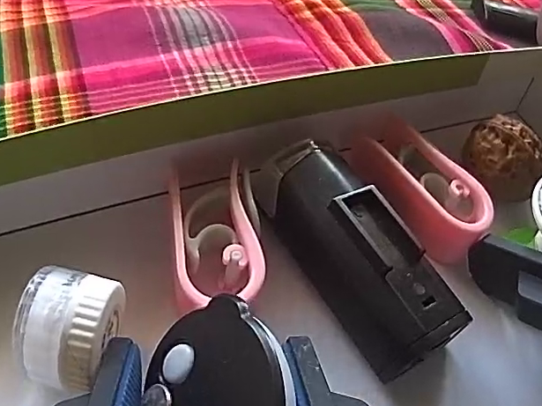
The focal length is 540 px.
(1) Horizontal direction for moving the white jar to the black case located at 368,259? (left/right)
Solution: right
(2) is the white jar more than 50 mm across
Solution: No
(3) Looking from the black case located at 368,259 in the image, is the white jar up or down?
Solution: down
